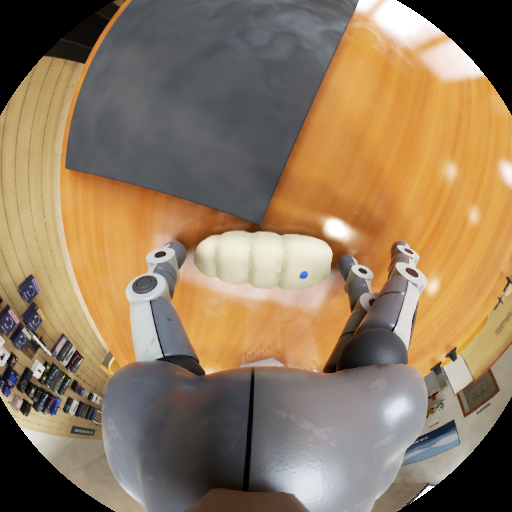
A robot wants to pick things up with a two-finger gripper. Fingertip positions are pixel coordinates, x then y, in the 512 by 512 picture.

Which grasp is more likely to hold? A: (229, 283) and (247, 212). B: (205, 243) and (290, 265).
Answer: A

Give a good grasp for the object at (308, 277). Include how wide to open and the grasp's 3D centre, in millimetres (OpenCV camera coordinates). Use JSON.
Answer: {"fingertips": [[238, 286], [264, 211]], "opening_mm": 82, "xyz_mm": [-6, -2, 157]}

